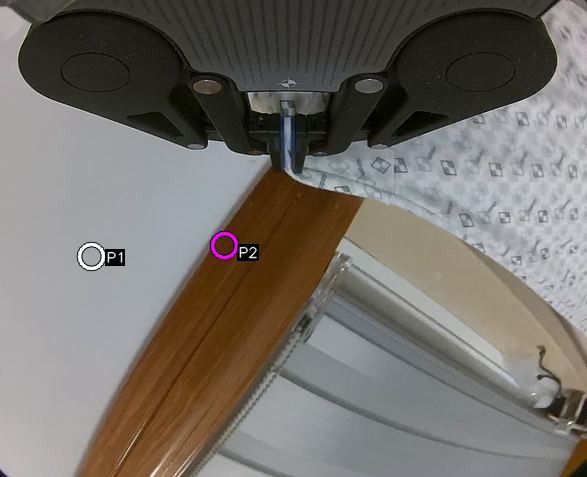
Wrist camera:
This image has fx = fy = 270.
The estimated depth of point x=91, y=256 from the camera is 15.6 centimetres.
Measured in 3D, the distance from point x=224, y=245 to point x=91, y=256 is 9.9 centimetres.
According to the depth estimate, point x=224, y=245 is 16.4 centimetres from the camera.
